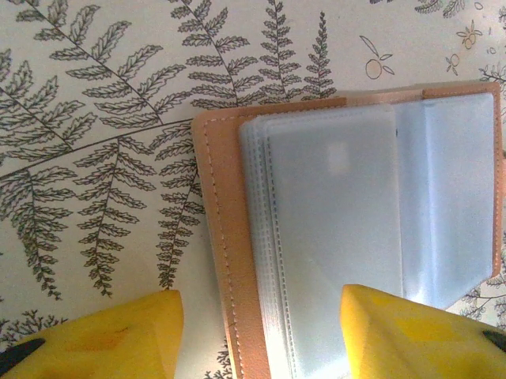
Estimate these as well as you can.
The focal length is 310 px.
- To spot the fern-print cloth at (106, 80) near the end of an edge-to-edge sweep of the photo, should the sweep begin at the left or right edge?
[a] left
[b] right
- [b] right
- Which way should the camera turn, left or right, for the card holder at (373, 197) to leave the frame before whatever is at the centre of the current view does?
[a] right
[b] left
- [b] left
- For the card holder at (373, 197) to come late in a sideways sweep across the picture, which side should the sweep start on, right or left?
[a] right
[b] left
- [b] left
